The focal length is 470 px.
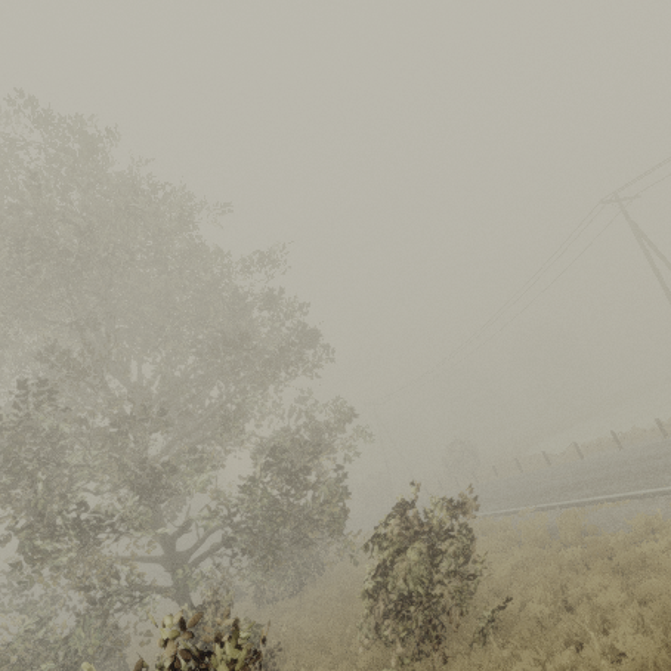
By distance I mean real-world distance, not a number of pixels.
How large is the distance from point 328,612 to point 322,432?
6764 millimetres

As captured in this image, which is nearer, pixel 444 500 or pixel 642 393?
pixel 444 500

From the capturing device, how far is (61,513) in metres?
10.1

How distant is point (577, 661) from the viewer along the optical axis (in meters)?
6.26

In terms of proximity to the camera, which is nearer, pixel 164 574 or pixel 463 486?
pixel 463 486

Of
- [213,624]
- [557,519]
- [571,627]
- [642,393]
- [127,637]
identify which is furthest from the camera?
[642,393]

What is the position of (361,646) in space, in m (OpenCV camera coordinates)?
(0.56, 6.58, 9.35)

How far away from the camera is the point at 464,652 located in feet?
26.6

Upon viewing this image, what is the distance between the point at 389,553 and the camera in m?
8.84

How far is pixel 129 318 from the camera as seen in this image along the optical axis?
18.5 metres

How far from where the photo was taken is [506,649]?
7411 millimetres

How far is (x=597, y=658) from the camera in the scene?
6036 mm

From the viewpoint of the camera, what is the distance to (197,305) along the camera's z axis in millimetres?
20722

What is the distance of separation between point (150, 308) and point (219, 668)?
16169mm

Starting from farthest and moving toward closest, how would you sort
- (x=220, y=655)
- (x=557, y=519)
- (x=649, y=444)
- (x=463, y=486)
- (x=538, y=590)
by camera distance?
1. (x=463, y=486)
2. (x=649, y=444)
3. (x=557, y=519)
4. (x=538, y=590)
5. (x=220, y=655)

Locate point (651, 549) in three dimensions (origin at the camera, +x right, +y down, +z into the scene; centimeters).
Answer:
(657, 446, 911)

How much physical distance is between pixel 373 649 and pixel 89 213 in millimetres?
15413

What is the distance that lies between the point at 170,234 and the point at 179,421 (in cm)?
797

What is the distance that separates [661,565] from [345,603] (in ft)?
32.9

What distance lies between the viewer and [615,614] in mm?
6732

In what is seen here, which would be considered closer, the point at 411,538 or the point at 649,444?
the point at 411,538
